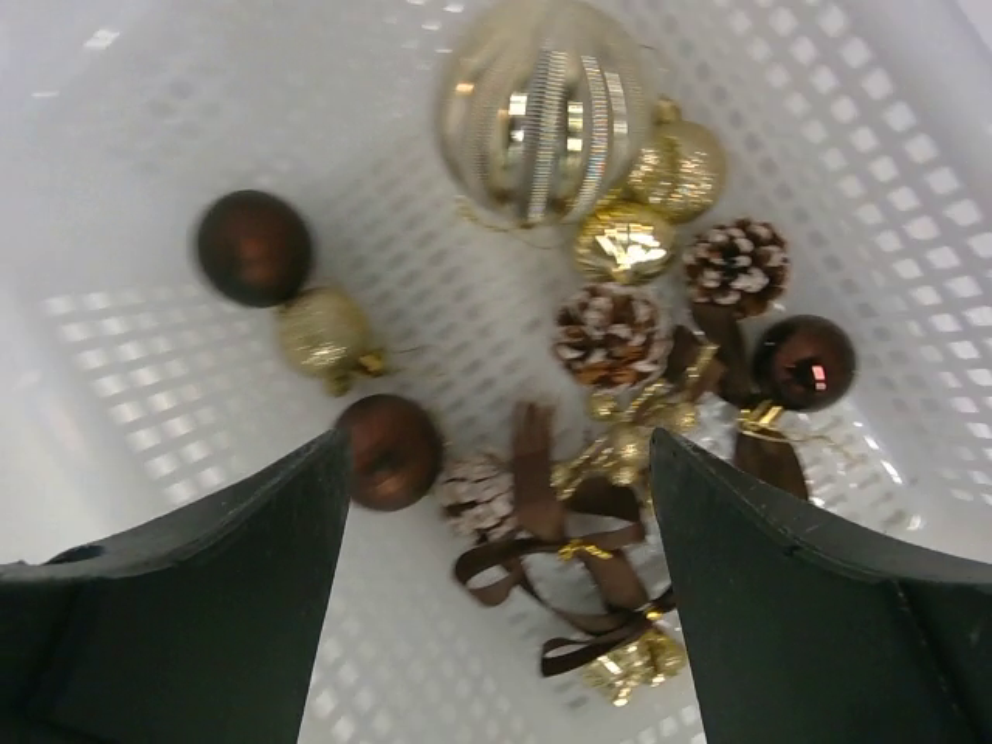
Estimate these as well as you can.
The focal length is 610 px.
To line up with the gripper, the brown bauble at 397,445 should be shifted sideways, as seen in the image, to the right.
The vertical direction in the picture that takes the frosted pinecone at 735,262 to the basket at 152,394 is down.
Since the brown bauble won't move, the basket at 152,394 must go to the right in the image to meet it.
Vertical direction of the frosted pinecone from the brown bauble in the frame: up
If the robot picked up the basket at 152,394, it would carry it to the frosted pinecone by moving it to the right in the frame.
